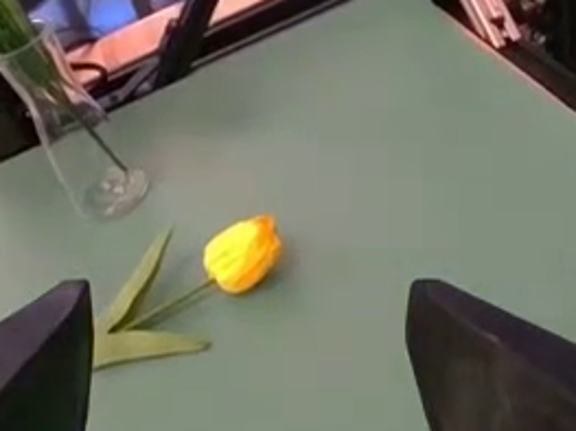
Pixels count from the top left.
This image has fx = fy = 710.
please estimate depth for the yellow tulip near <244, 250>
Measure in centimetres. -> Its depth is about 39.6 cm.
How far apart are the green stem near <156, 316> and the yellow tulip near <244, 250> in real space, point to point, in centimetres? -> That's roughly 6.8 cm.
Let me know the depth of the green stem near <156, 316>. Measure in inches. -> Somewhere near 16.5 in.
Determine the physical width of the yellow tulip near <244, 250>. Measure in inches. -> Just about 1.8 in.
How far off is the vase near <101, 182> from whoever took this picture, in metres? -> Roughly 0.523 m.
